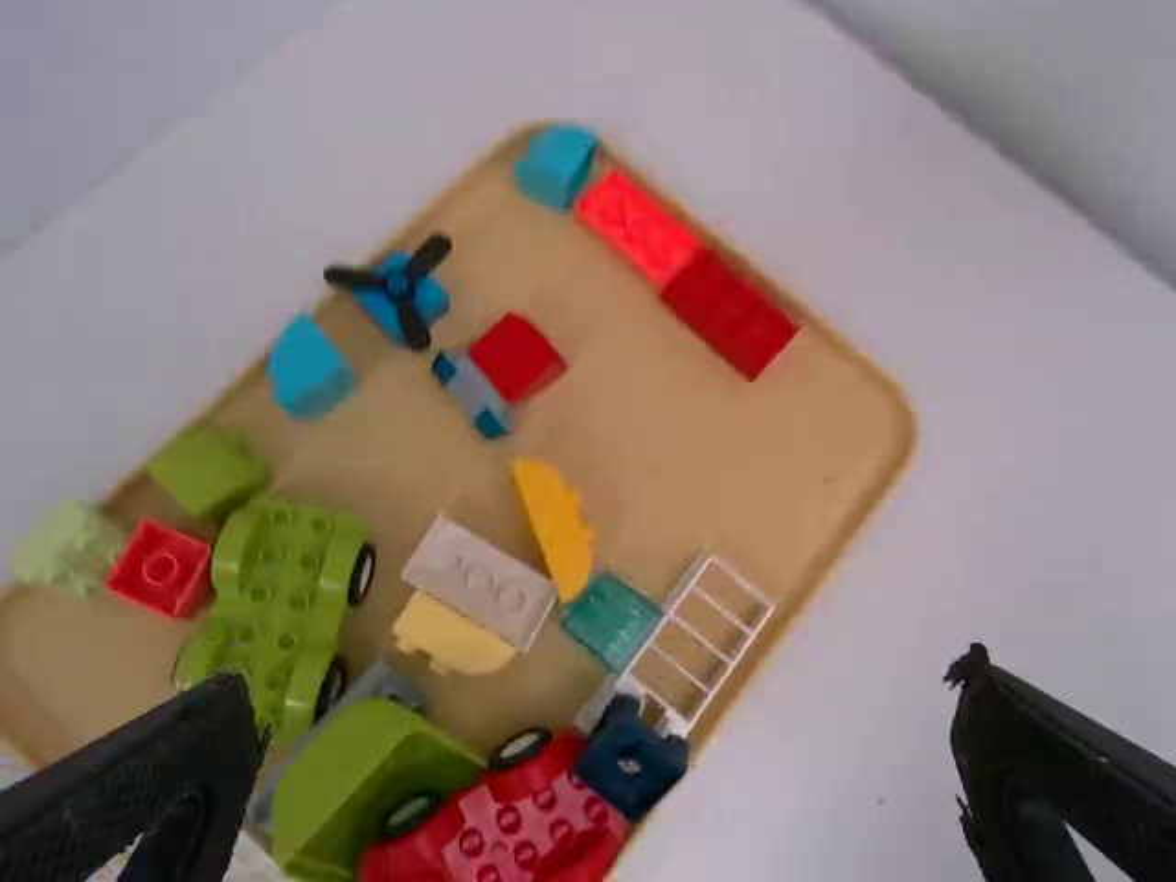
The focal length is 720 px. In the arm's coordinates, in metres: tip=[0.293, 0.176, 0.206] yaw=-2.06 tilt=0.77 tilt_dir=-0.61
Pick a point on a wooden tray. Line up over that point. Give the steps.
Wooden tray: pixel (772, 460)
Where the gripper would land: (546, 687)
Error right in the image ≈ 0.111 m
Error up in the image ≈ 0.108 m
Image right, in the arm's axes = (cos(yaw), sin(yaw)) = (cos(-2.06), sin(-2.06)) = (-0.470, -0.883)
Image up, in the arm's axes = (-sin(yaw), cos(yaw)) = (0.883, -0.470)
Move = error right * image right + error up * image up = 0.111 * (-0.470, -0.883) + 0.108 * (0.883, -0.470) = (0.043, -0.149) m
New position = tip + move = (0.293, 0.176) + (0.043, -0.149) = (0.336, 0.027) m
Distance to move = sqrt(0.043^2 + (-0.149)^2) = 0.155 m
Lined up to begin with (within 0.02 m)? 0.155 >= 0.02, so no
